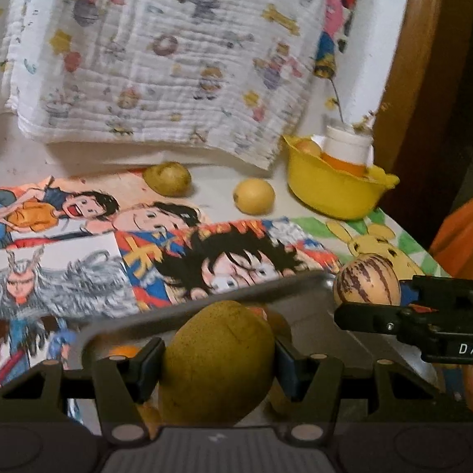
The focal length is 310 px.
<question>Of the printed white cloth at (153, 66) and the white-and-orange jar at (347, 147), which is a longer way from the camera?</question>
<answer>the white-and-orange jar</answer>
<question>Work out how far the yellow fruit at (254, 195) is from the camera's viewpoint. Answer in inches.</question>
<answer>about 16.8 in</answer>
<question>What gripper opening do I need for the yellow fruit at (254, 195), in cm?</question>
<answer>about 6.4 cm</answer>
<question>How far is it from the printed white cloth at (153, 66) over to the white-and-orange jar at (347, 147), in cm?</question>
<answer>about 32.1 cm</answer>
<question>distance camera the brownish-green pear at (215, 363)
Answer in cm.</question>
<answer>about 12.4 cm</answer>
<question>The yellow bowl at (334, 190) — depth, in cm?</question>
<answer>about 44.9 cm</answer>
